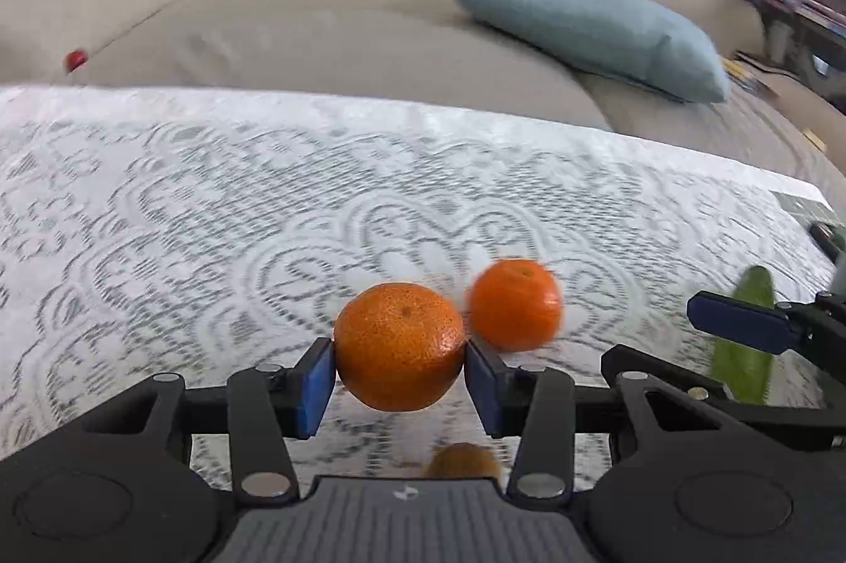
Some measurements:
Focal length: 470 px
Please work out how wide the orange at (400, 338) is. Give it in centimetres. Looks like 4.0 cm.
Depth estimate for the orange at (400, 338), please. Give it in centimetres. Maybe 13.8 cm.
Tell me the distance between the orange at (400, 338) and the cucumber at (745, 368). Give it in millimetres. Straight line: 189 mm.
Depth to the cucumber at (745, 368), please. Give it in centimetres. Maybe 18.9 cm.
